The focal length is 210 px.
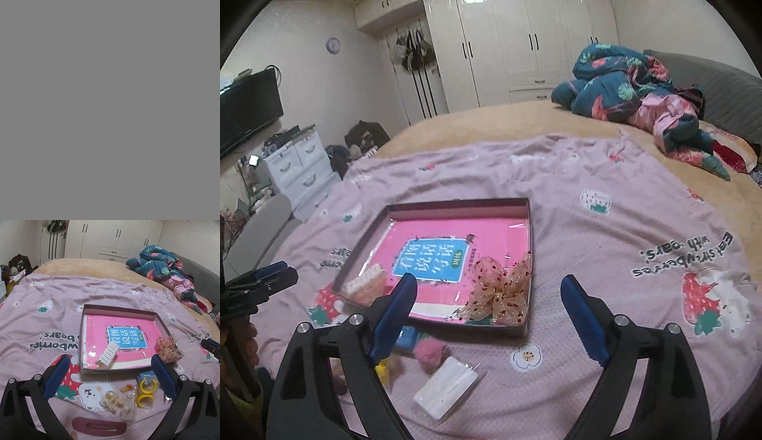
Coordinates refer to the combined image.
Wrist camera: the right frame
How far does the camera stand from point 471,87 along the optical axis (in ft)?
7.158

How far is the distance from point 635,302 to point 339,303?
0.458 meters

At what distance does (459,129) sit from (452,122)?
23.0 centimetres

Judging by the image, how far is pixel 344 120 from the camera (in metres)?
1.730

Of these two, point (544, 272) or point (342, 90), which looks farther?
point (342, 90)

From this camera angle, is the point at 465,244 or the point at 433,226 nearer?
the point at 465,244

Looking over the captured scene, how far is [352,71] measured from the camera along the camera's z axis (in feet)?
5.454

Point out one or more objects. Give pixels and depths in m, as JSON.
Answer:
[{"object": "white packet", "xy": [445, 386], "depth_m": 0.161}, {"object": "pink pom", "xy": [430, 352], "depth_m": 0.180}]

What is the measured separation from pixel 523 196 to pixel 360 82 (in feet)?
9.523

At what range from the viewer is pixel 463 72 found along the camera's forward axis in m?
2.045

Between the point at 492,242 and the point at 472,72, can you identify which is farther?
the point at 472,72

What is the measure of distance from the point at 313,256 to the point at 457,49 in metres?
2.613

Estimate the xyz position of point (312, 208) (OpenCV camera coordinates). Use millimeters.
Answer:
(-1259, -100, 1084)

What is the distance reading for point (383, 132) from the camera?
78.36 inches

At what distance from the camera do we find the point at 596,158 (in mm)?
479

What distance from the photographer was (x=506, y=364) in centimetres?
18.6

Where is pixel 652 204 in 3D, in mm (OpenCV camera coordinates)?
(318, -36, 310)

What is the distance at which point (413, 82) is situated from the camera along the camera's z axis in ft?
8.307
